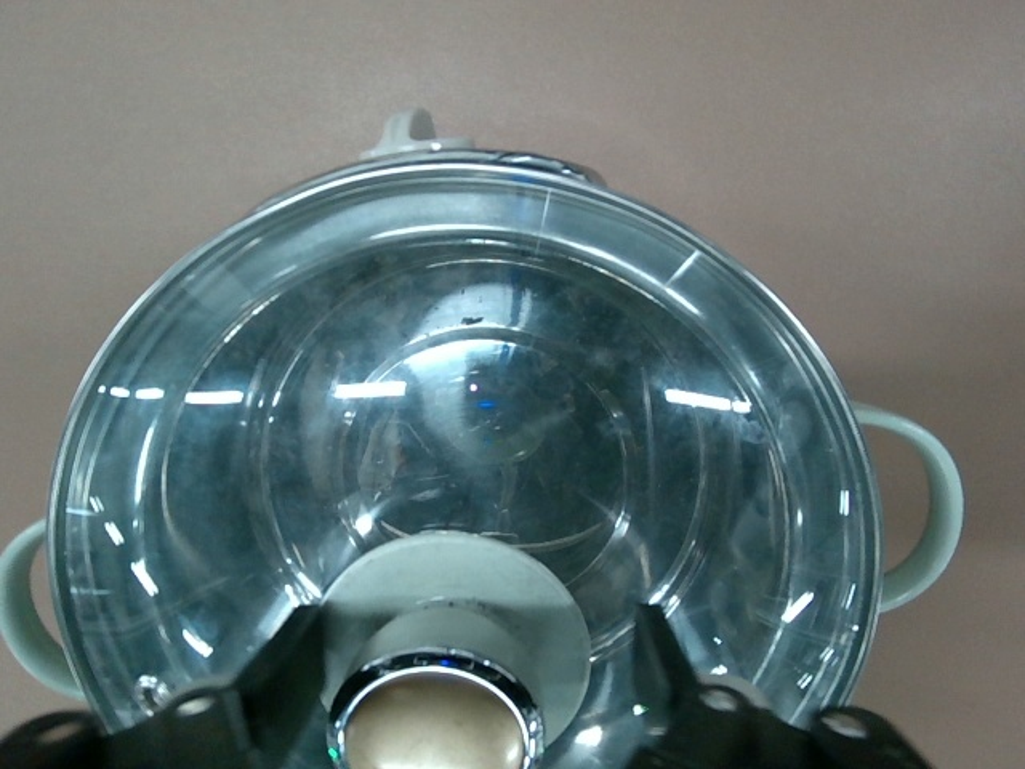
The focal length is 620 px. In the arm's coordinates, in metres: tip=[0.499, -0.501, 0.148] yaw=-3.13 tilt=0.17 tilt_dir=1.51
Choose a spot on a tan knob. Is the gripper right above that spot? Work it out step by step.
Tan knob: pixel (439, 731)
Going straight down, the gripper lands at: (478, 626)
Gap right in the picture ≈ -0.006 m
Gap up in the picture ≈ 0.002 m
Picture right, in the arm's axes = (cos(yaw), sin(yaw)) = (cos(-3.13), sin(-3.13)) = (-1.000, -0.012)
Picture up, in the arm's axes = (-sin(yaw), cos(yaw)) = (0.012, -1.000)
Move = gap right * picture right + gap up * picture up = -0.006 * (-1.000, -0.012) + 0.002 * (0.012, -1.000) = (0.006, -0.002) m
New position = tip + move = (0.499, -0.501) + (0.006, -0.002) = (0.505, -0.503) m
Length of the move = sqrt(0.006^2 + (-0.002)^2) = 0.006 m
Lined up (within 0.02 m)? 0.006 < 0.02, so yes
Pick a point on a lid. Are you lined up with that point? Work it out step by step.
Lid: pixel (466, 401)
Going straight down, the gripper lands at: (478, 626)
Gap right in the picture ≈ -0.004 m
Gap up in the picture ≈ 0.053 m
Picture right, in the arm's axes = (cos(yaw), sin(yaw)) = (cos(-3.13), sin(-3.13)) = (-1.000, -0.012)
Picture up, in the arm's axes = (-sin(yaw), cos(yaw)) = (0.012, -1.000)
Move = gap right * picture right + gap up * picture up = -0.004 * (-1.000, -0.012) + 0.053 * (0.012, -1.000) = (0.005, -0.053) m
New position = tip + move = (0.499, -0.501) + (0.005, -0.053) = (0.504, -0.554) m
Length of the move = sqrt(0.005^2 + (-0.053)^2) = 0.053 m
Lined up (within 0.02 m)? 0.053 >= 0.02, so no
